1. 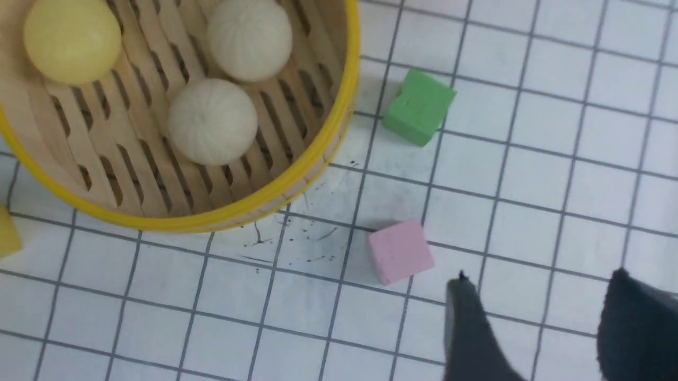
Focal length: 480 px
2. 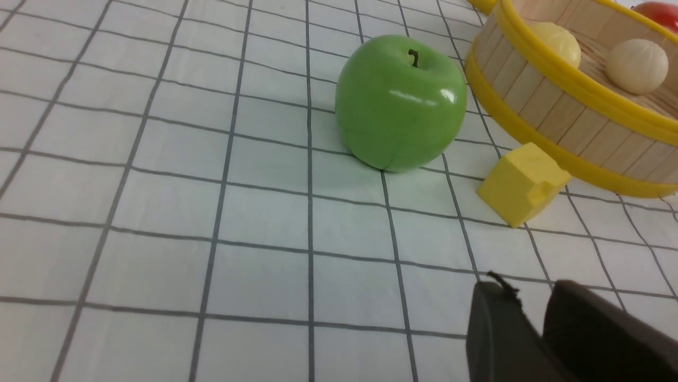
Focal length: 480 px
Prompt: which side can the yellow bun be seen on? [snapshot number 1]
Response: left

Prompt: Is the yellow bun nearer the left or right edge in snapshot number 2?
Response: right

